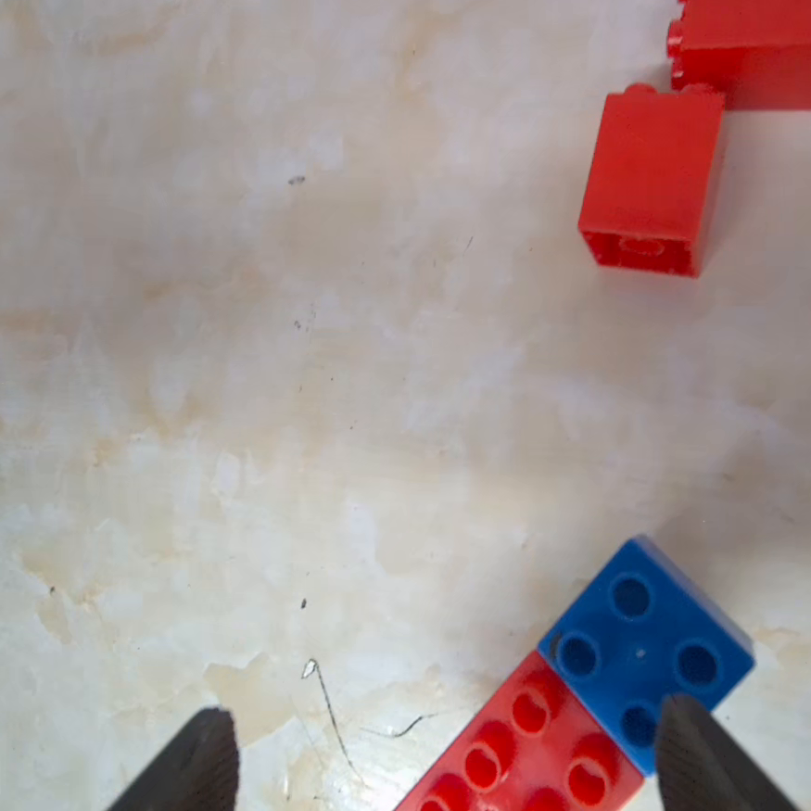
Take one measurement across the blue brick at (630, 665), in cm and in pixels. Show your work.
Real size ≈ 3.3 cm
Opposite edges: (588, 709), (702, 593)
Apparent size = sqrt((702 - 588)^2 + (709 - 593)^2) = 163 px
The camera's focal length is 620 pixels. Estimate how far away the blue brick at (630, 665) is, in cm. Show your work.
Depth = focal length * real size / apparent size = 620 * 3.3 / 163 = 12.6 cm
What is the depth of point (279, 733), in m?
0.23
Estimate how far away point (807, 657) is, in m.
0.17
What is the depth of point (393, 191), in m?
0.24
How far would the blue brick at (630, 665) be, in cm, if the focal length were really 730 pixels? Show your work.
Depth = focal length * real size / apparent size = 730 * 3.3 / 163 = 14.8 cm
